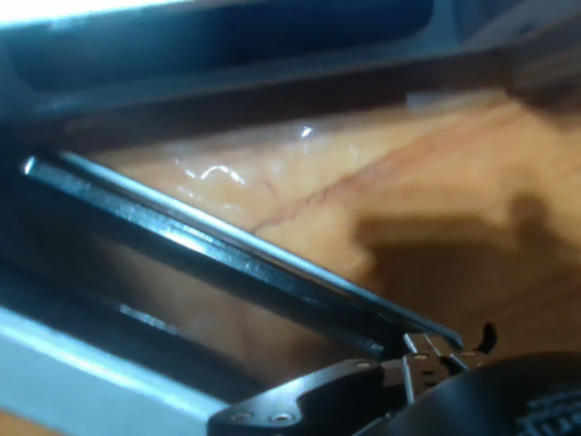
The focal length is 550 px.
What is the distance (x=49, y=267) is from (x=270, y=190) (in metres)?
0.179

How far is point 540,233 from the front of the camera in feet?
1.378

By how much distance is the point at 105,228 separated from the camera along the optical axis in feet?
1.409

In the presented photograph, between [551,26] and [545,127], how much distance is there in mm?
129

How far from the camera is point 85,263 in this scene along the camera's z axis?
434 millimetres

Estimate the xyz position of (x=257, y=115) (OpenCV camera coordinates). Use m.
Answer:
(-0.025, -0.077, 0.415)

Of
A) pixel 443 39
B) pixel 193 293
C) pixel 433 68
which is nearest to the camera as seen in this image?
pixel 443 39

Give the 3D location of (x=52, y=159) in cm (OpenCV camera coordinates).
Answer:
(-17.6, -4.4, 42.3)

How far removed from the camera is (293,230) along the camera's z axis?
426 millimetres

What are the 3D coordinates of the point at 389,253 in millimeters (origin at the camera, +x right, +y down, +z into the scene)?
(78, 28, 426)

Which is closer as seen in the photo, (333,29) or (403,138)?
(333,29)

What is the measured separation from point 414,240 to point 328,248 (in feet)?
0.223

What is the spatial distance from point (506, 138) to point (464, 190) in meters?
0.051

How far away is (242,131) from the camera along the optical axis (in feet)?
1.368

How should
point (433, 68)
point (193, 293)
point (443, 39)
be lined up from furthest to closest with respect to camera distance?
point (193, 293)
point (433, 68)
point (443, 39)

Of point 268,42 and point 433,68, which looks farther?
point 433,68

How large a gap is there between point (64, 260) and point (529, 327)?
36.9 centimetres

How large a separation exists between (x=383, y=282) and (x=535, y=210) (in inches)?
5.21

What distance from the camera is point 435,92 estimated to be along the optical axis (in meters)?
0.408

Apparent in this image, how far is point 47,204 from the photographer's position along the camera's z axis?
427mm

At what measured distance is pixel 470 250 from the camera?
424 millimetres

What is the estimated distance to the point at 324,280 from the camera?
42.8 centimetres

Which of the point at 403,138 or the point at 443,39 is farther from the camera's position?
the point at 403,138
